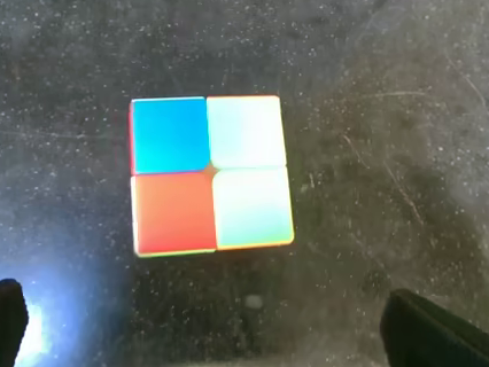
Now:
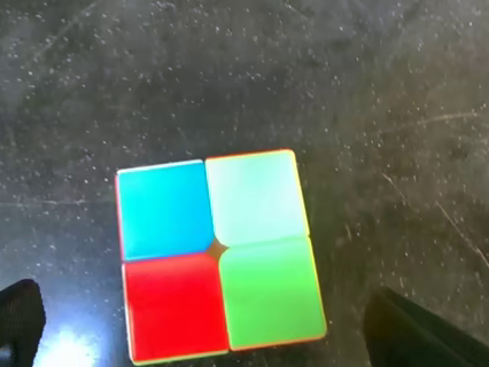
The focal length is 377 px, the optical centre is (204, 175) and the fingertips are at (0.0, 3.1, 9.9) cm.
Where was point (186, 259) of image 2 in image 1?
[185, 176]
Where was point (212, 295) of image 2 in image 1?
[205, 205]
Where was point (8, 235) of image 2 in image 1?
[11, 161]
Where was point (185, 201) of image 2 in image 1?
[188, 129]
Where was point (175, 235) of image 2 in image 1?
[177, 156]
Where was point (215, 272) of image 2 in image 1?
[208, 187]
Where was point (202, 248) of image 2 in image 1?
[199, 168]
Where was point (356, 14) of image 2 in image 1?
out of view
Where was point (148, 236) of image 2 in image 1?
[155, 155]
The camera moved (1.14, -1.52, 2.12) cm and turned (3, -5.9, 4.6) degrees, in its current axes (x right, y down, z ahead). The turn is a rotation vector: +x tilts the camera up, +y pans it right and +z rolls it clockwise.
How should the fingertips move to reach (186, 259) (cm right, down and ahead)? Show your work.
Same point in image 1: (185, 176)
Lens distortion: small
With the camera's turn undone = (185, 176) rotated by (-3, 5.9, -4.6) degrees = (225, 196)
Disparity in y = 196 - 259 = -63 px
Pixels from centre = 196 - 175 = 21 px
Depth = (focal length × move down - pixels from centre × move ahead) / disparity = (377 × (-1.52) - 21 × 2.12) / (-63) = (-573.04 - 44.52) / (-63) = -617.56 / (-63) = 9.8 cm
Right of the camera = (x - centre x) × depth / focal length = (186 - 204) × 9.8 / 377 = -0.5 cm
Down from the camera = (y - centre y) × depth / focal length = (259 - 175) × 9.8 / 377 = 2.2 cm
Offset = (right, down, depth) - fingertips = (-0.5, 2.2, 9.8) - (0.0, 3.1, 9.9) = (-0.5, -0.9, -0.1) cm
Is that point where the fingertips would close? yes
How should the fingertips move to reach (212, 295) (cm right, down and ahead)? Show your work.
Same point in image 1: (205, 205)
Lens distortion: small
With the camera's turn undone = (205, 205) rotated by (-3, 5.9, -4.6) degrees = (247, 223)
Disparity in y = 223 - 295 = -72 px
Pixels from centre = 223 - 175 = 48 px
Depth = (focal length × move down - pixels from centre × move ahead) / disparity = (377 × (-1.52) - 48 × 2.12) / (-72) = (-573.04 - 101.76) / (-72) = -674.8 / (-72) = 9.4 cm
Right of the camera = (x - centre x) × depth / focal length = (212 - 204) × 9.4 / 377 = 0.2 cm
Down from the camera = (y - centre y) × depth / focal length = (295 - 175) × 9.4 / 377 = 3.0 cm
Offset = (right, down, depth) - fingertips = (0.2, 3.0, 9.4) - (0.0, 3.1, 9.9) = (0.2, -0.1, -0.5) cm
Is that point where the fingertips would close? yes
